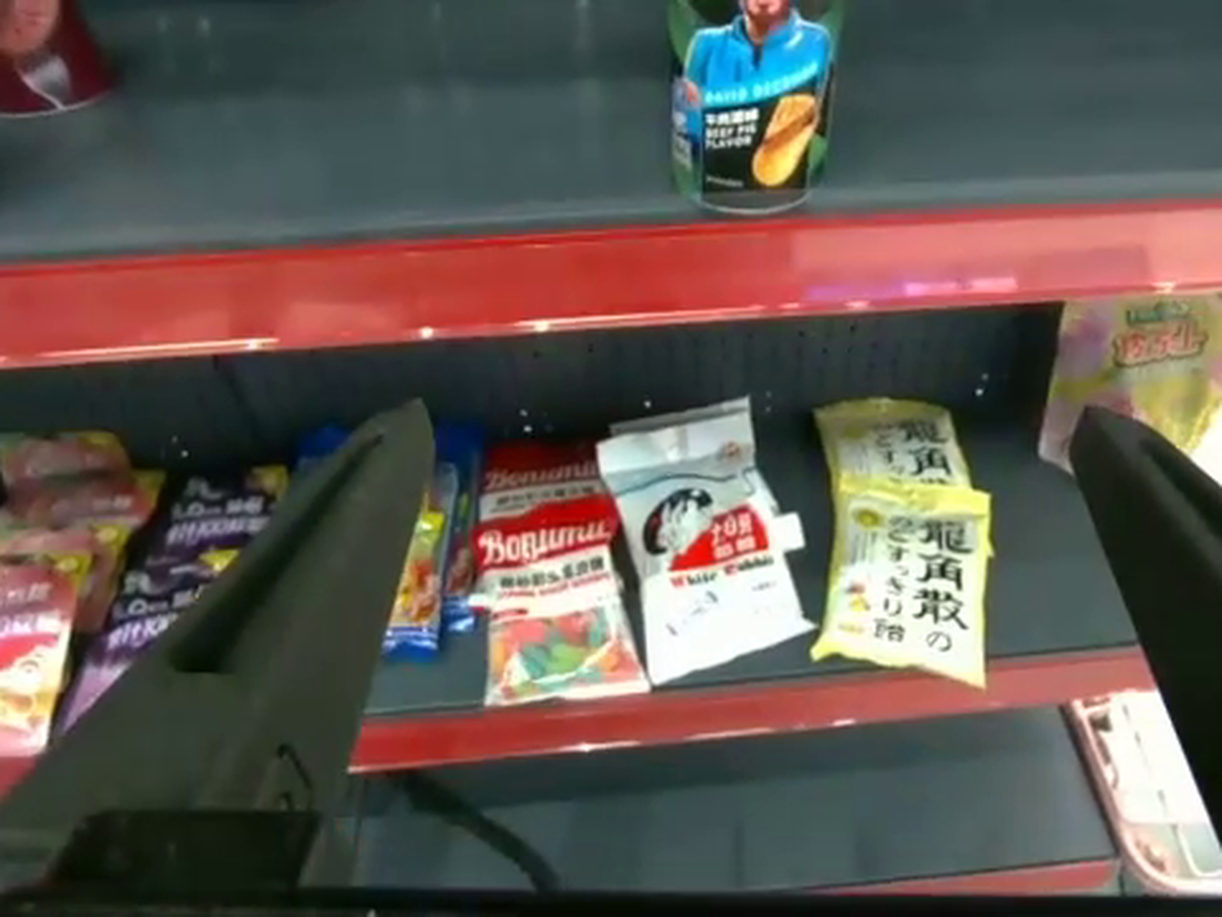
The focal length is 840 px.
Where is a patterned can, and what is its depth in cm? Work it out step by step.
Position in the image: (752, 72)
Endpoints: (673, 106), (828, 106)
Size in the image = 828 - 673 = 155 px
Actual size ≈ 6.0 cm
Depth = focal length * actual size / size in the image = 840 * 6.0 / 155 = 32.5 cm
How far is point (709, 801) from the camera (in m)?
0.974
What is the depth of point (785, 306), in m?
0.354
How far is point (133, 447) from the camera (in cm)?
79.7
